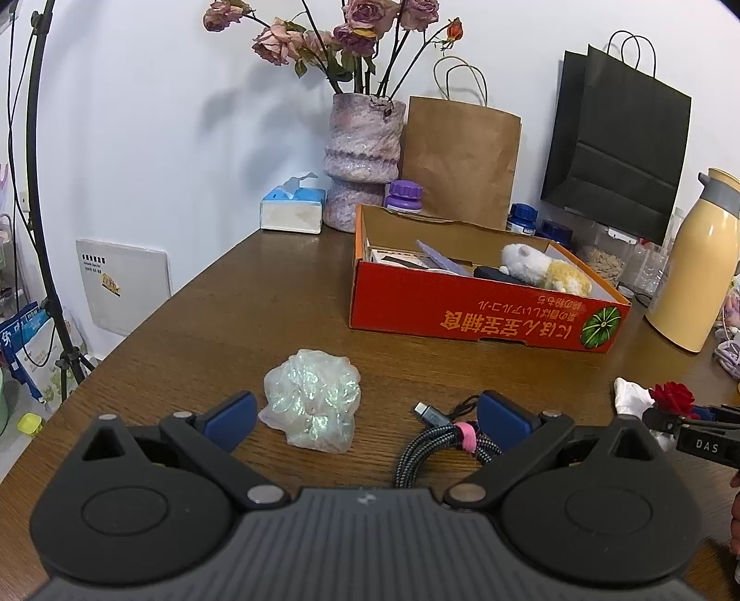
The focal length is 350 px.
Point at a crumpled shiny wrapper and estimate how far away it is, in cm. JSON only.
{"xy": [312, 400], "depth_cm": 18.1}
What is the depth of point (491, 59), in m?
0.493
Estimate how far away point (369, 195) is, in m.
0.556
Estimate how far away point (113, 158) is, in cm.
66.4
